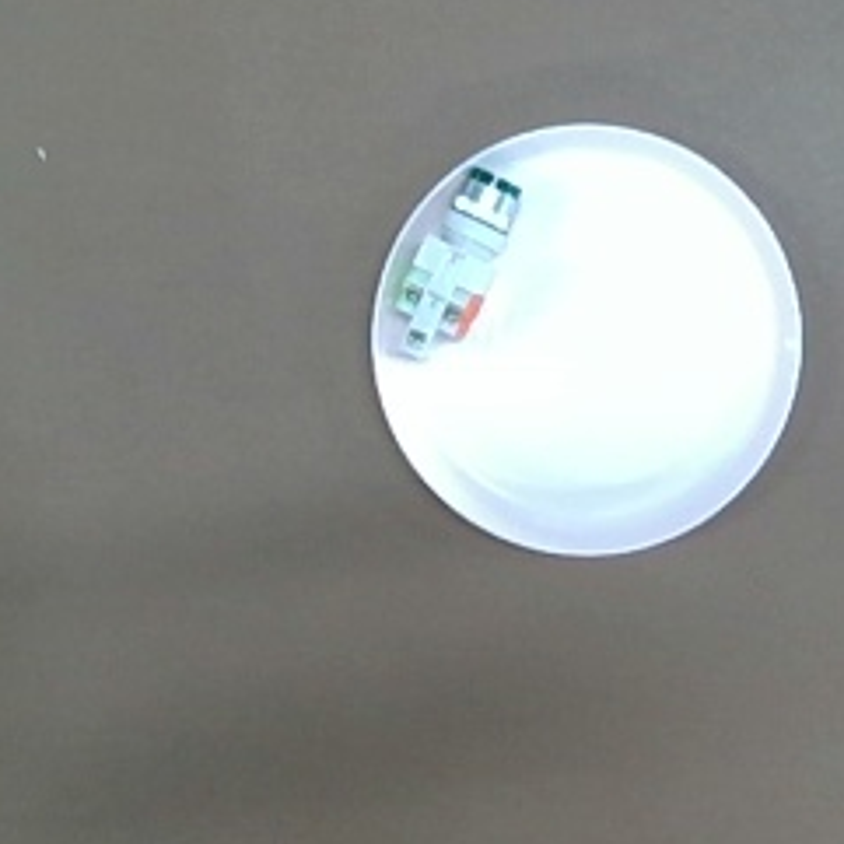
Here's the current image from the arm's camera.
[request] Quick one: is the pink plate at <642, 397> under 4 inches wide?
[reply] no
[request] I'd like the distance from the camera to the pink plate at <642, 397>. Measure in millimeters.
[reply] 599
